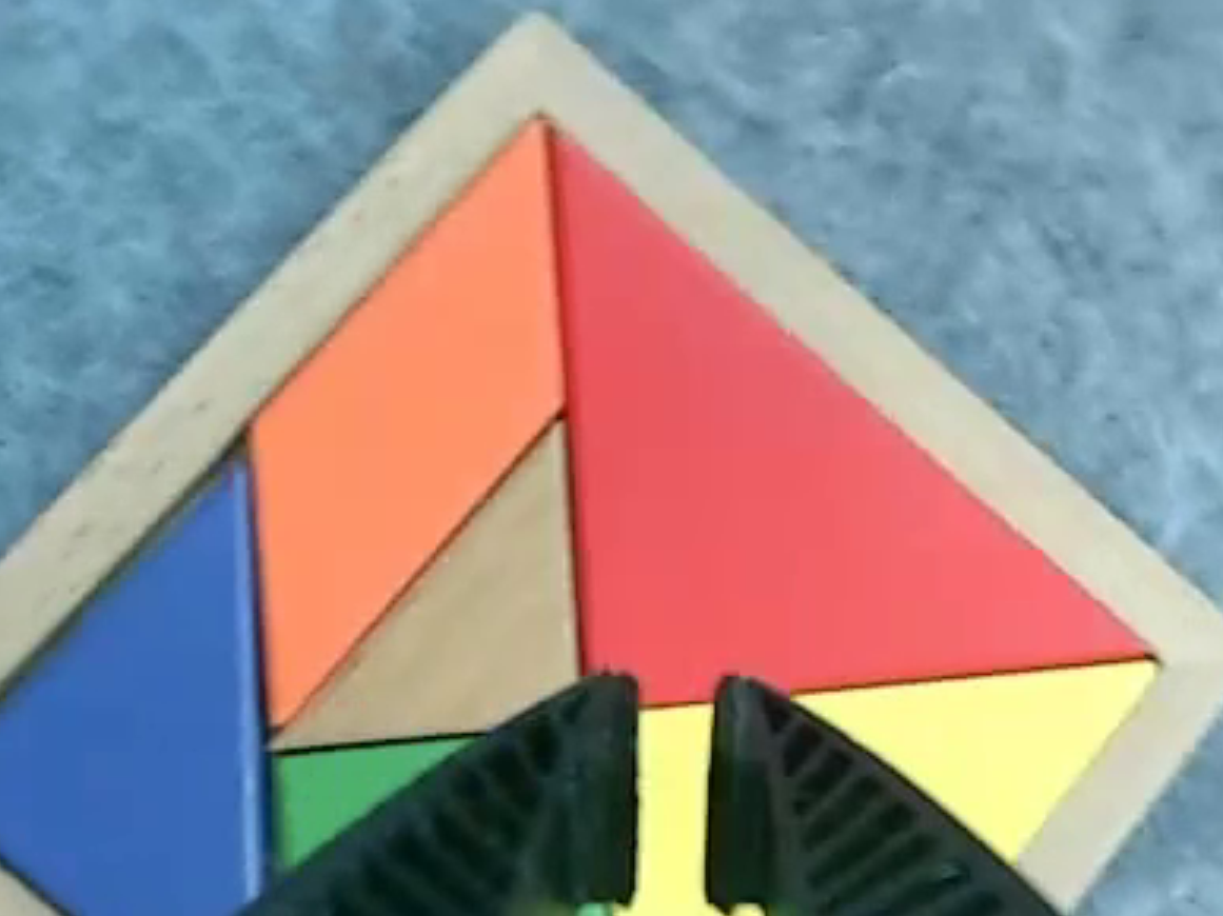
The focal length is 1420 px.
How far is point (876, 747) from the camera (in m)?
0.17
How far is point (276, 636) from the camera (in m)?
0.16
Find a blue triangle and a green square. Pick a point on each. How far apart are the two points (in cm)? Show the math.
Blue triangle: at (109, 778), depth ≈ 15.3 cm
Green square: at (327, 788), depth ≈ 15.5 cm
Difference in the image plane ≈ 2.2 cm
Depth difference = 15.5 - 15.3 = 0.2 cm
Total distance = √(difference in the image plane² + depth difference²) = √(2.2² + 0.2²) = 2.2 cm
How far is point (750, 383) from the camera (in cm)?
16.8
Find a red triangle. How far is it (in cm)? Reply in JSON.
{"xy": [769, 535], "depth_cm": 16.6}
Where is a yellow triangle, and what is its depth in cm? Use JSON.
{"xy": [993, 747], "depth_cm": 16.8}
